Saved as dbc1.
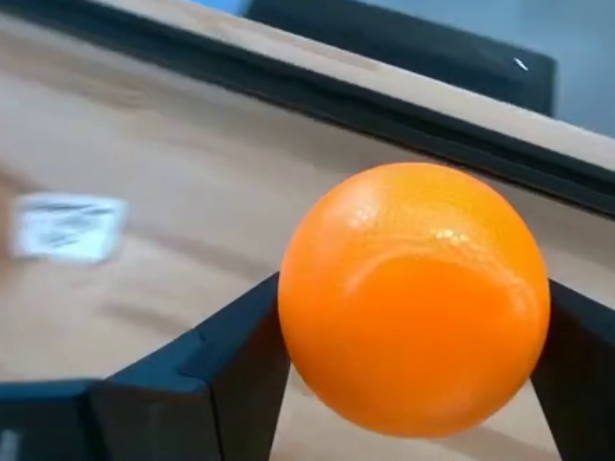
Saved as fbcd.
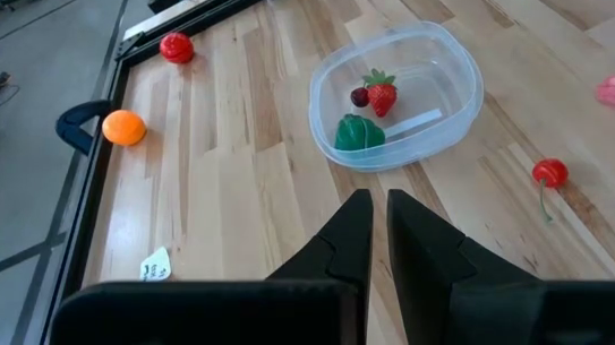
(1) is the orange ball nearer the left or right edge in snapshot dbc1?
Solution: right
